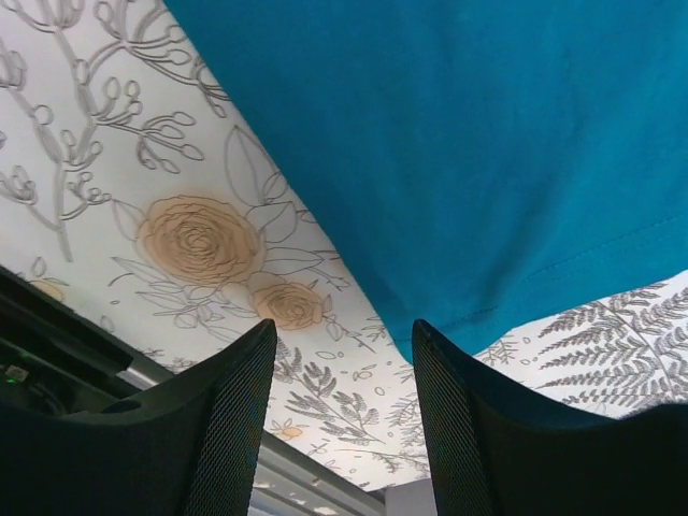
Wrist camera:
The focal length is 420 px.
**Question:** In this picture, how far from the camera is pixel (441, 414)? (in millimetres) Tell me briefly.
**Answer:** The distance from the camera to pixel (441, 414) is 96 mm.

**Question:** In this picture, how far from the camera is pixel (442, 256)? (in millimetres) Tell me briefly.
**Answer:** The distance from the camera to pixel (442, 256) is 143 mm.

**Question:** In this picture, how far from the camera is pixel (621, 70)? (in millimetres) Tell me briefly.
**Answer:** The distance from the camera to pixel (621, 70) is 101 mm.

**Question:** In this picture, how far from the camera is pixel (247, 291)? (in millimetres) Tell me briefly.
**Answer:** The distance from the camera to pixel (247, 291) is 154 mm.

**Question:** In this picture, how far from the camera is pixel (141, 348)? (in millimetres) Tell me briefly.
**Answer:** The distance from the camera to pixel (141, 348) is 176 mm.

